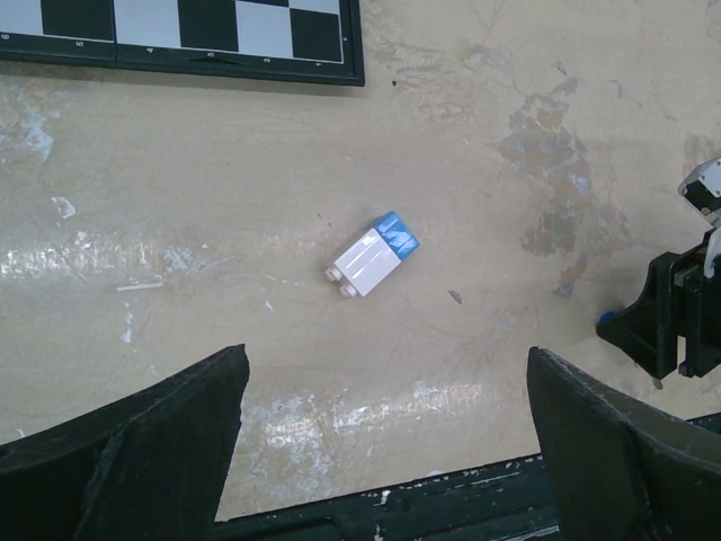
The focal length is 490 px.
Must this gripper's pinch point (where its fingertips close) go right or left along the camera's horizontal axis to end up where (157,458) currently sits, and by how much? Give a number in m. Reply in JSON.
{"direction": "left", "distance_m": 0.047}

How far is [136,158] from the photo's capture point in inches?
13.03

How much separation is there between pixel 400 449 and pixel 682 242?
35.6cm

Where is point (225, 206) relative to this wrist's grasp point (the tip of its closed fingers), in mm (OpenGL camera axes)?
(-100, 69, -197)

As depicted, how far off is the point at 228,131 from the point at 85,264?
0.125 meters

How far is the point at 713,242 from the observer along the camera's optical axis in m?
0.302

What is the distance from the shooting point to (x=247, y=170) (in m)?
0.350

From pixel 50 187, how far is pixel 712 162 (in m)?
0.428

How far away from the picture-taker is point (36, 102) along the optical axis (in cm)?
31.7

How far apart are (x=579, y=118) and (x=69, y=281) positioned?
0.428 meters

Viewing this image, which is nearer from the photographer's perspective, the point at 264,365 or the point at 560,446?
the point at 560,446

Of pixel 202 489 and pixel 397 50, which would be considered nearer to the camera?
pixel 202 489

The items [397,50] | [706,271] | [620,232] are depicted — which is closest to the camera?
[706,271]

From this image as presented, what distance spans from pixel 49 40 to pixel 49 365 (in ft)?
0.634

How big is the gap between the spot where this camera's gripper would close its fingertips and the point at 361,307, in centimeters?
22.1

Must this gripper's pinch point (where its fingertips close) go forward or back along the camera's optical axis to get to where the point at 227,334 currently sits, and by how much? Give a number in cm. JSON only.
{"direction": "forward", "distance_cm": 19.4}

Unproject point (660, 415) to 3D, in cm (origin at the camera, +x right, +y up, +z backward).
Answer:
(5.9, -2.8, -8.8)

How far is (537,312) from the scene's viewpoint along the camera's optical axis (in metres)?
0.412

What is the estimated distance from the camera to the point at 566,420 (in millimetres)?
107

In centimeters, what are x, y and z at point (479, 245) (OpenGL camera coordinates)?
(10.0, 2.1, -39.9)

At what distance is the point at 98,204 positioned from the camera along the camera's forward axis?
32.4 centimetres

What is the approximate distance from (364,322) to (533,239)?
17.0 cm

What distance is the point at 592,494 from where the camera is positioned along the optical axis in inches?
3.60

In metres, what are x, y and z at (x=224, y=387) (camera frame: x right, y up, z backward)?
(-0.035, -0.030, -0.130)

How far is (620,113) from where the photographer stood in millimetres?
449

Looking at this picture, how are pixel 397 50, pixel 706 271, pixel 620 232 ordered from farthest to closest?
pixel 620 232, pixel 397 50, pixel 706 271

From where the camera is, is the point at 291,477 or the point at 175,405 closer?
the point at 175,405
